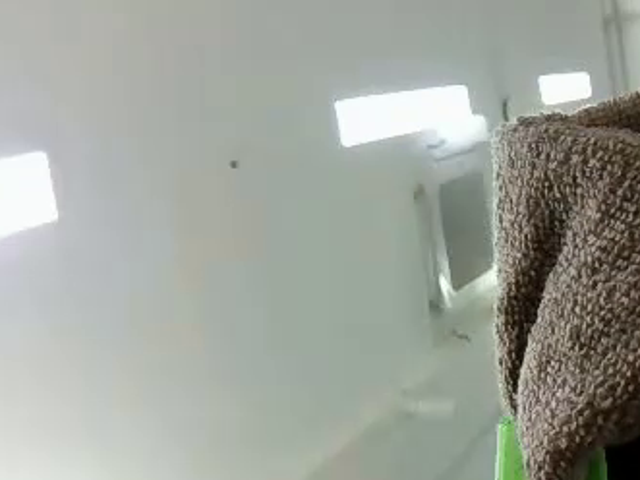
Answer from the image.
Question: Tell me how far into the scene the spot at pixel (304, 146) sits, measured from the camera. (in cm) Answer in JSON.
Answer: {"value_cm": 242}

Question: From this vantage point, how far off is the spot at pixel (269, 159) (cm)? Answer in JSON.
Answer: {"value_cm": 228}

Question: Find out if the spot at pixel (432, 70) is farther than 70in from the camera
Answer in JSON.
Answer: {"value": true}

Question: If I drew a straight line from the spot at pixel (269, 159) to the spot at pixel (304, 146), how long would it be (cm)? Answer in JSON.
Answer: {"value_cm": 19}

